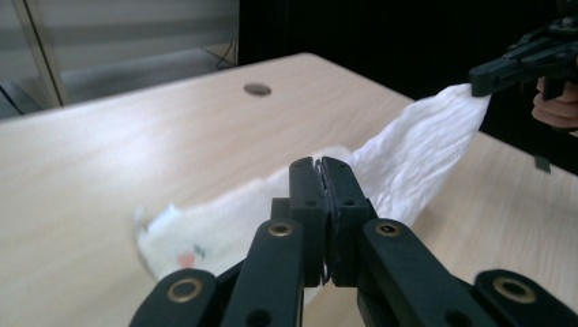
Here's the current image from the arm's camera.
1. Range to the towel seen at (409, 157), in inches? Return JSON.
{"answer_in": 8.1}
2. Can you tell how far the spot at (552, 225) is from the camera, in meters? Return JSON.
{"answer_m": 0.367}
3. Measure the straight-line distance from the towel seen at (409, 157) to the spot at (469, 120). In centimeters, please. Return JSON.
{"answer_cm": 8.2}
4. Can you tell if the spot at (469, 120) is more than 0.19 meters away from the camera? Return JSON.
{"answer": true}
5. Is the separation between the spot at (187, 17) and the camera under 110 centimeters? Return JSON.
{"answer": false}
